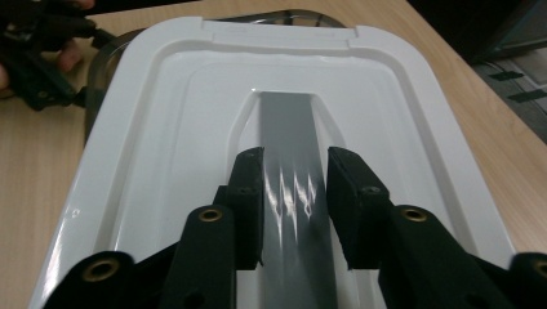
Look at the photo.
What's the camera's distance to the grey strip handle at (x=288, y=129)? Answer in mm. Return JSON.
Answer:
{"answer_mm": 147}
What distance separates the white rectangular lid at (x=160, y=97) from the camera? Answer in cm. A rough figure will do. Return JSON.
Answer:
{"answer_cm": 17}
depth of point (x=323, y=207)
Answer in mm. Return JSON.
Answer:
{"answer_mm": 114}
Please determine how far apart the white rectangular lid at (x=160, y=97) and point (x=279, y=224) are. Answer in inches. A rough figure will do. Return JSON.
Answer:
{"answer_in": 4}
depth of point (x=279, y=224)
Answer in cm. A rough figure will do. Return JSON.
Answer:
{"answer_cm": 11}
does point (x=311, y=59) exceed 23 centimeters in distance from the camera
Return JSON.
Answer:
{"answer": false}
